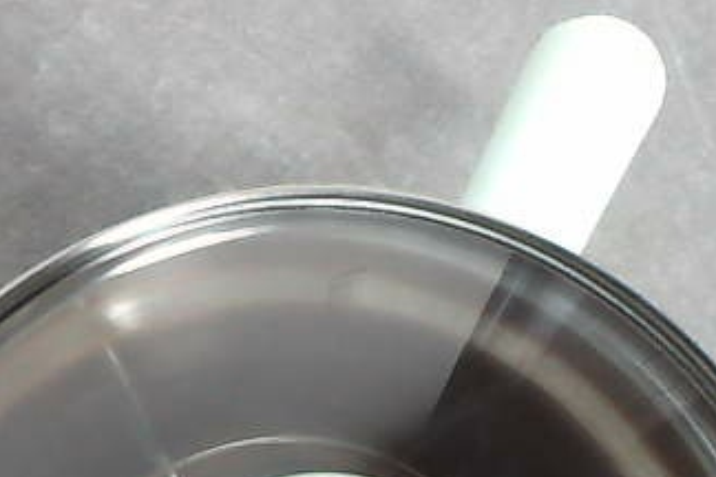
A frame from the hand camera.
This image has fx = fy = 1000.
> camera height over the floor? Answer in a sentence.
The lens's height over the floor is 30 cm.
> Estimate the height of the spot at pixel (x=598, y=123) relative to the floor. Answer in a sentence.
The spot at pixel (x=598, y=123) is 12 cm above the floor.
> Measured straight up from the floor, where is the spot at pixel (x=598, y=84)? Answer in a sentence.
Relative to the floor, the height of the spot at pixel (x=598, y=84) is 12 cm.
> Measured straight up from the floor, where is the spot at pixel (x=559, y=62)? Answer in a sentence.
Relative to the floor, the height of the spot at pixel (x=559, y=62) is 12 cm.
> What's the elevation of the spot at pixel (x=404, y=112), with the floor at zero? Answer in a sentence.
Relative to the floor, the height of the spot at pixel (x=404, y=112) is 0 cm.
